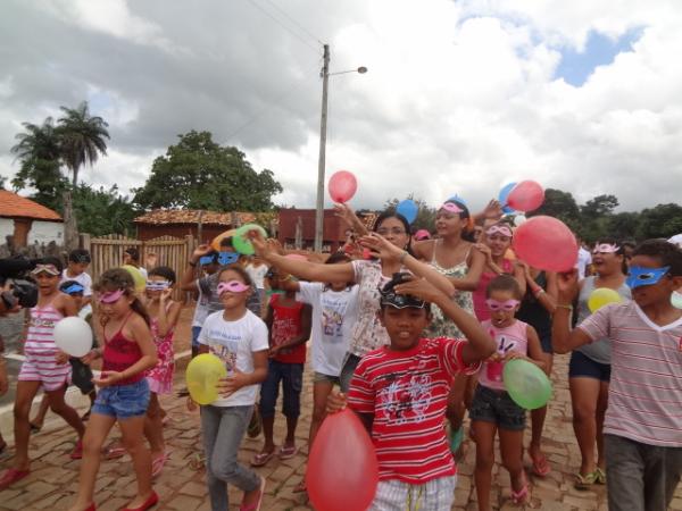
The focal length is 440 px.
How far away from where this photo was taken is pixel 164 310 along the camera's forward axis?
4.07 m

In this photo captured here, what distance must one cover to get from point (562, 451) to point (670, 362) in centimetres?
250

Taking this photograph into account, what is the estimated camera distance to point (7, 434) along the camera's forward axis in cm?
436

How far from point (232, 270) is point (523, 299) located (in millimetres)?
2505

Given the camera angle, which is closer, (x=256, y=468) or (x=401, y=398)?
(x=401, y=398)

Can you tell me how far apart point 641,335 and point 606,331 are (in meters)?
0.18

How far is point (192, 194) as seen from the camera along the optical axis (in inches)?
1433

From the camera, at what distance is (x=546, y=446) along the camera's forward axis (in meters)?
4.35

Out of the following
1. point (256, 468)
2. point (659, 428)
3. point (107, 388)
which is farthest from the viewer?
point (256, 468)

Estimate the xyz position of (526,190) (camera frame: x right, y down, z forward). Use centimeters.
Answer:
(169, -59, 401)

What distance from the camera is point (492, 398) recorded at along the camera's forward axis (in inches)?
117

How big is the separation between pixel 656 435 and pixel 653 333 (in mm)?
500

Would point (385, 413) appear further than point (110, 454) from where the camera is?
No

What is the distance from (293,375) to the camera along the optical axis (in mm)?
3984

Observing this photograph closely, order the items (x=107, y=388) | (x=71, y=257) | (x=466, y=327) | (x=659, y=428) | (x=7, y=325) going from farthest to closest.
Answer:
(x=7, y=325)
(x=71, y=257)
(x=107, y=388)
(x=659, y=428)
(x=466, y=327)

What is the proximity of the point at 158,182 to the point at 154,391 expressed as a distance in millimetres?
37422

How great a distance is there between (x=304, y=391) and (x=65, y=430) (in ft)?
9.02

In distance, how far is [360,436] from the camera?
172 cm

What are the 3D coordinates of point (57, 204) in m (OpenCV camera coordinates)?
(-22.69, -4.05, 35.28)

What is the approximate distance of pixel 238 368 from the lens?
2986 mm

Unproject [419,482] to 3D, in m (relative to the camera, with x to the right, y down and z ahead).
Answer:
(0.33, 0.96, 1.86)

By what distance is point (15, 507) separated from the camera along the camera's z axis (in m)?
3.20

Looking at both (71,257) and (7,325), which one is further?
(7,325)
